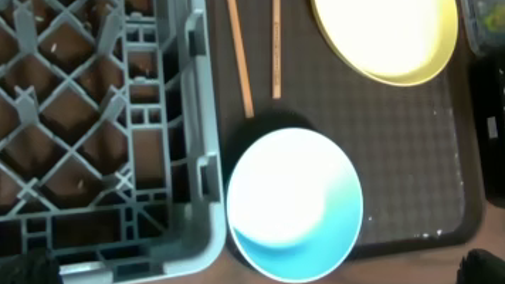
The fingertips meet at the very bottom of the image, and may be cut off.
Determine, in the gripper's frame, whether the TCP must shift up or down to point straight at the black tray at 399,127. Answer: down
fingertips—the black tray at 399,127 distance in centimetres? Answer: 40.9 centimeters
